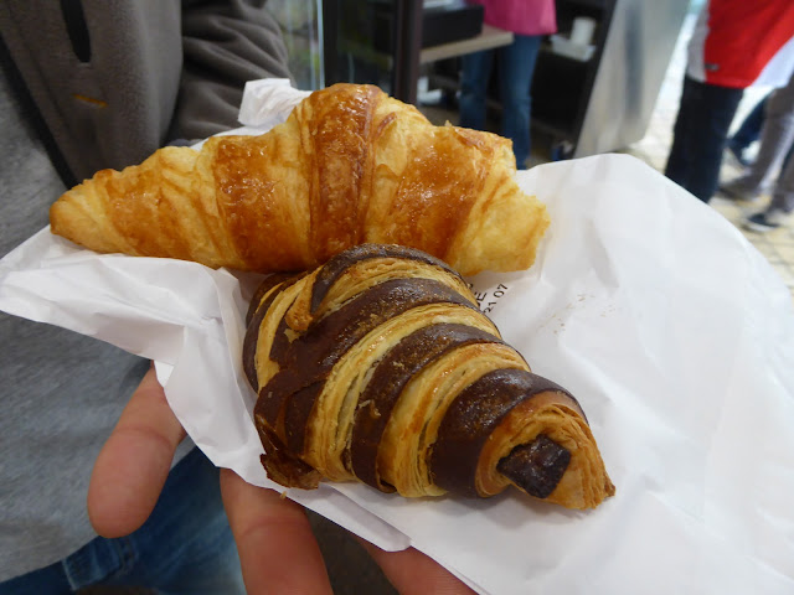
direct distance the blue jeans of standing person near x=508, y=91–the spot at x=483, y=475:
3.06 meters
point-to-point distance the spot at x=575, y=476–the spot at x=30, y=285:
1.07 meters
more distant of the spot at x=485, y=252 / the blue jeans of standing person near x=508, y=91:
the blue jeans of standing person near x=508, y=91
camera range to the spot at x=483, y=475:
1.10 meters
